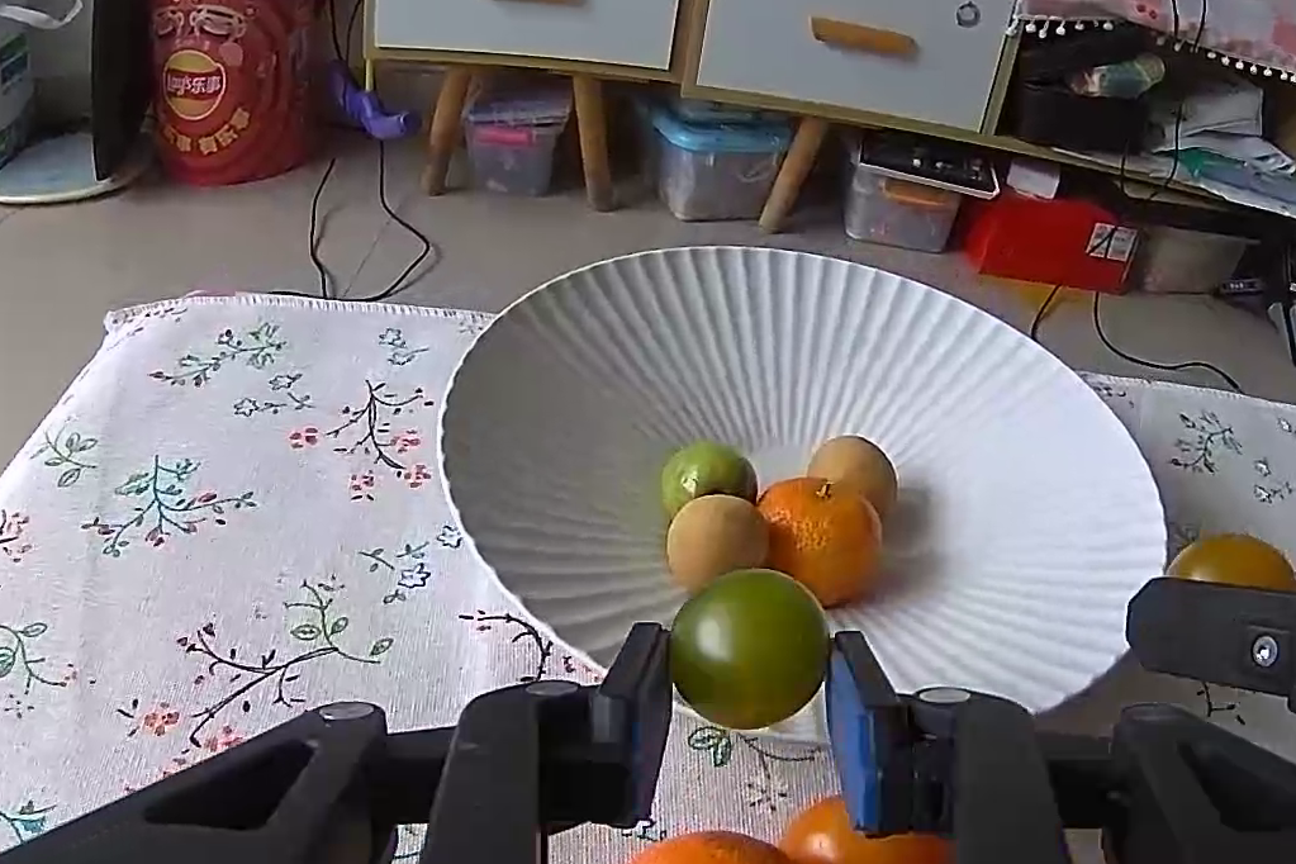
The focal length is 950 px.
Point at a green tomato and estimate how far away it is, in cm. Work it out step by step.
Position in the image: (750, 648)
Edge pixels: (751, 568), (751, 730)
Apparent size = 730 − 568 = 162 px
Actual size ≈ 2.7 cm
Distance from the camera = focal length × actual size ÷ apparent size = 950 × 2.7 ÷ 162 = 15.8 cm
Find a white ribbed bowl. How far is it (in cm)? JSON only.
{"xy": [573, 379], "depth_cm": 28.5}
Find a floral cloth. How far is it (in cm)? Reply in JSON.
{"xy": [142, 506], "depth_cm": 24.7}
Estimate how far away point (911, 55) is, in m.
1.037
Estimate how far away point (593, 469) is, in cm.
26.9
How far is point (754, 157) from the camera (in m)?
1.153
